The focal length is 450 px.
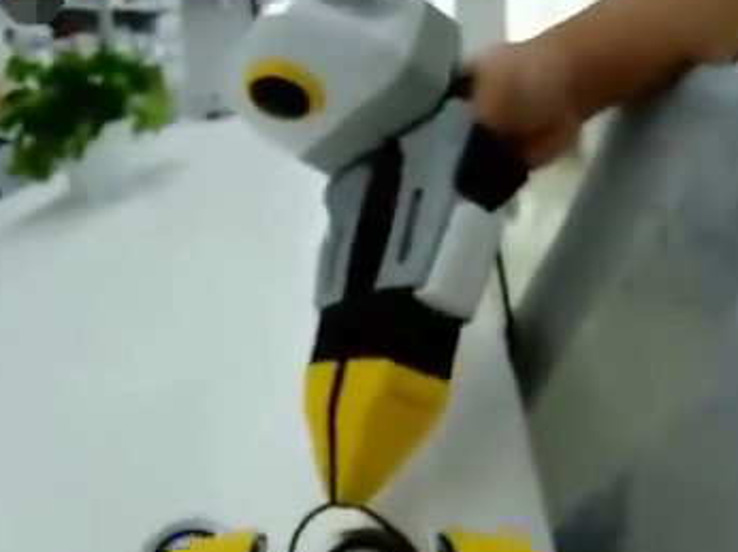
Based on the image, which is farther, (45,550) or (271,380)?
(271,380)

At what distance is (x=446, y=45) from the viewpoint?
145 mm

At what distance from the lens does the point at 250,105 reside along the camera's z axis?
0.501 feet

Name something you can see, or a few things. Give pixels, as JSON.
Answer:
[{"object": "rubber ring", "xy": [295, 550]}]

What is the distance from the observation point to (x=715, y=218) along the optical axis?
6.20 inches

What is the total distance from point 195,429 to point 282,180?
49.7cm

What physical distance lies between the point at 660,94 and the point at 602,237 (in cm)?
8.9

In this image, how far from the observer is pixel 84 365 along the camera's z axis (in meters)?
0.260

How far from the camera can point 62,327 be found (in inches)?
12.20

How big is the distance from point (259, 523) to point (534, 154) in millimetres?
200

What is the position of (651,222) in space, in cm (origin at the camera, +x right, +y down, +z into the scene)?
(14.2, -3.0, 19.6)

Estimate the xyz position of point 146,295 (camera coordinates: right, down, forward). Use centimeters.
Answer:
(-18.5, 1.3, 34.7)

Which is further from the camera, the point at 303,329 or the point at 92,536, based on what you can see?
the point at 303,329

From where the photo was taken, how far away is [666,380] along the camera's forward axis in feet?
0.530

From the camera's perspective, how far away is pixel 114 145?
686 mm

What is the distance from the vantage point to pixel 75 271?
1.345ft

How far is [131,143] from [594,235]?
78.1 centimetres

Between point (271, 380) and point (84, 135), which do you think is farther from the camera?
point (84, 135)
